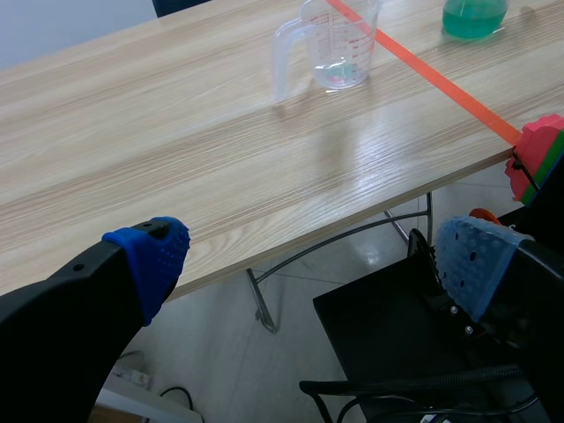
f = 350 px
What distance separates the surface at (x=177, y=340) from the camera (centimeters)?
That's 105.1 centimeters.
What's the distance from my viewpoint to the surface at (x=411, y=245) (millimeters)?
It's 557 millimeters away.
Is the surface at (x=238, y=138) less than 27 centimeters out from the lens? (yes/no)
No.
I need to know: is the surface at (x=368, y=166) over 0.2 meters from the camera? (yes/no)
Yes.
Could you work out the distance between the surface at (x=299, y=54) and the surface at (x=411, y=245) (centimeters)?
Best guess: 34.1 centimeters.
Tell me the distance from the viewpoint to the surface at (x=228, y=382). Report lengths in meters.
0.955 meters from the camera.
